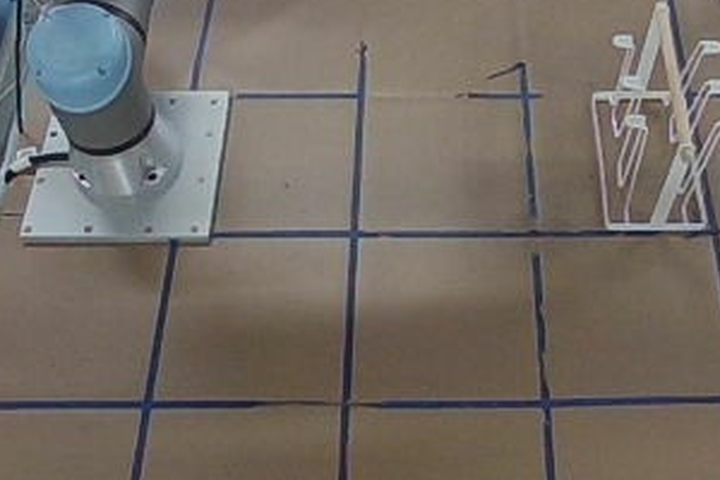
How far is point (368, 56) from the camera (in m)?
1.339
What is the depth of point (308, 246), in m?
1.172
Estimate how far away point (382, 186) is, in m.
1.219
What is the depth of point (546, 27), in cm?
136.0
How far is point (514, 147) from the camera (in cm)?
125.2
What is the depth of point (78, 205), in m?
1.188
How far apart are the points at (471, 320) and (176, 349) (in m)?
0.369
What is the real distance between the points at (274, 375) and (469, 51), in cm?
58.4
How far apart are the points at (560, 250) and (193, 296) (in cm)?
48.0
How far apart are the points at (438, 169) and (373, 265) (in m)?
0.177
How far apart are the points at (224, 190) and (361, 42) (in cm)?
32.7
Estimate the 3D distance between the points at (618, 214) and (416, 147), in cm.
29.8
